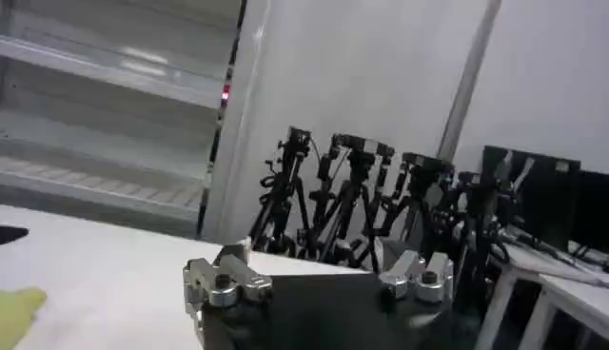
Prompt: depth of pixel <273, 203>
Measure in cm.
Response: 111.7 centimetres.

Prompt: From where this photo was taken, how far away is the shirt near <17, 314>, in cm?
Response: 35.2 centimetres.

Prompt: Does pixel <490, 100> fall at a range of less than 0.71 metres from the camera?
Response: No.

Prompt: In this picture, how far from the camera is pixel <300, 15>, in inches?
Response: 56.6 inches.

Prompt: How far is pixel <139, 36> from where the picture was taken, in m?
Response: 1.238 metres.

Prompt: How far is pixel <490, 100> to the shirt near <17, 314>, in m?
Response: 1.934 metres.

